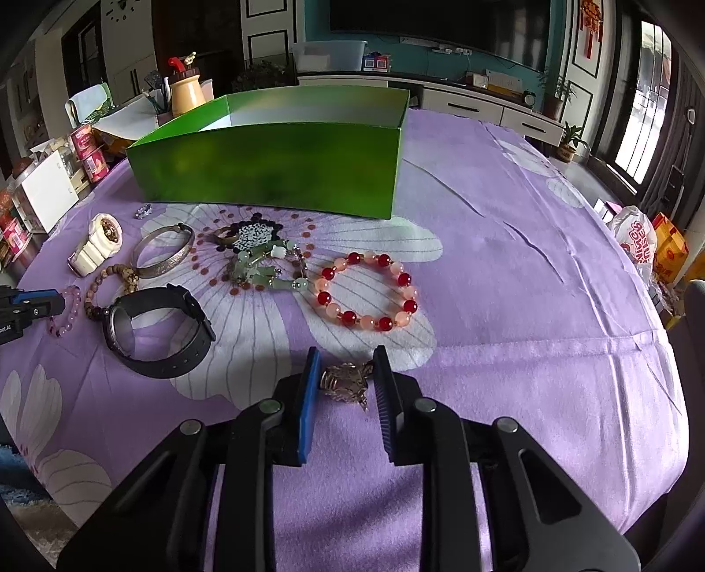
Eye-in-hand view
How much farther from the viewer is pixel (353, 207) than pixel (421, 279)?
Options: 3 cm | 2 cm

3 cm

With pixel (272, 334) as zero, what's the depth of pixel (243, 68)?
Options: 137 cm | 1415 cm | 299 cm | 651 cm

137 cm

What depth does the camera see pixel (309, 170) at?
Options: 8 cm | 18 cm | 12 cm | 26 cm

18 cm

